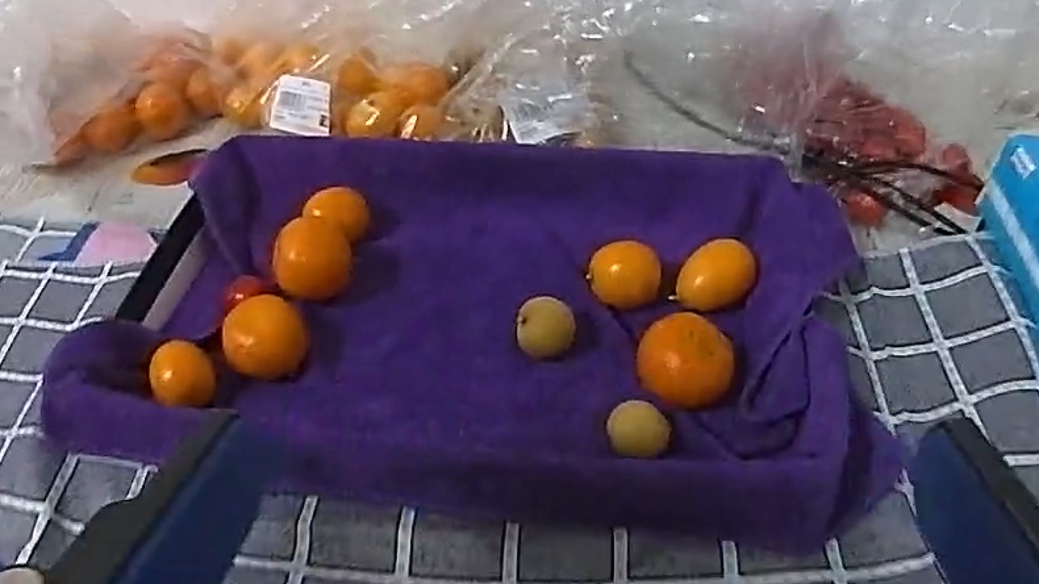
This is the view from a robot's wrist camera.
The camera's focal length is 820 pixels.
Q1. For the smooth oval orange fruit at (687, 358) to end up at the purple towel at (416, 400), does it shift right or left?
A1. Left

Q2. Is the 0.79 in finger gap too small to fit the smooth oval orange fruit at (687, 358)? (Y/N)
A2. Y

